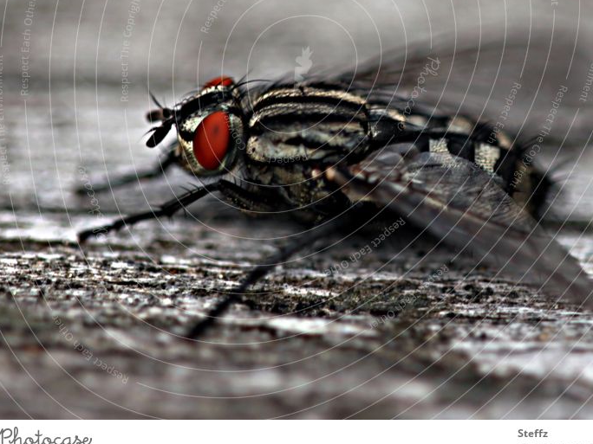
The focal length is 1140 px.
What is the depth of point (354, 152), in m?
0.028
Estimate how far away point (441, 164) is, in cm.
2.7
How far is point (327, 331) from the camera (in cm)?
2.2
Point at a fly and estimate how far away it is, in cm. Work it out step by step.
Location: (368, 164)
Edges: (152, 129), (546, 194)
Size in the image = sqrt((546 - 152)**2 + (194 - 129)**2) = 399 px
Physical size ~ 1.0 cm
Distance from the camera = focal length * physical size / size in the image = 1140 * 1.0 / 399 = 2.9 cm
